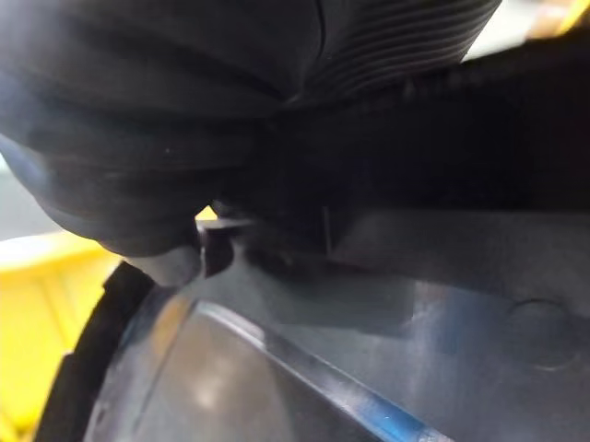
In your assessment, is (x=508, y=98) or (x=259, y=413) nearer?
(x=508, y=98)

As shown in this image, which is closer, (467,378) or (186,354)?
(467,378)

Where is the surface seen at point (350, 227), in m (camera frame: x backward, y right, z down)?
(-0.077, 0.017, -0.001)

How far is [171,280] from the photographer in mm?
79

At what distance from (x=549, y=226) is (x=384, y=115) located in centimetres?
5.0

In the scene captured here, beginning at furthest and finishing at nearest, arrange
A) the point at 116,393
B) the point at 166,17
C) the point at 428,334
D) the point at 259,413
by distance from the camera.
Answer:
the point at 116,393, the point at 259,413, the point at 428,334, the point at 166,17

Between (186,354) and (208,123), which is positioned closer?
(208,123)

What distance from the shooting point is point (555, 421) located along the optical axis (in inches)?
2.58

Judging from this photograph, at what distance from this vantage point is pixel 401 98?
0.08 meters

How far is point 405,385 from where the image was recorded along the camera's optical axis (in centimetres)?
6.2

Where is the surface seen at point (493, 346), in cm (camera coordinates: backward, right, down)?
(-5.3, 4.0, 2.2)

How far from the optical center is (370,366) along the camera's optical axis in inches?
2.54

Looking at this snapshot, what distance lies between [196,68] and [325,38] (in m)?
0.03

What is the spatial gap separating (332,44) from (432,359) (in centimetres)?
9.3

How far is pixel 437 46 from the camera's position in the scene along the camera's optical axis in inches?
5.31

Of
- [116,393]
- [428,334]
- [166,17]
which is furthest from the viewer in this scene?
[116,393]

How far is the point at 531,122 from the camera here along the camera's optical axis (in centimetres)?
5.0

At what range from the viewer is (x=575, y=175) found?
6.4 centimetres

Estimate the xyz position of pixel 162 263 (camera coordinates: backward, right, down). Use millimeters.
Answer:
(-73, -33, 8)

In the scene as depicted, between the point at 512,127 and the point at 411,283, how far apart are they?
3.8cm

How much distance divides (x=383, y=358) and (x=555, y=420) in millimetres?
46

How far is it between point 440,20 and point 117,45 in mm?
143

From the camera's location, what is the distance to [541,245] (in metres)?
0.07
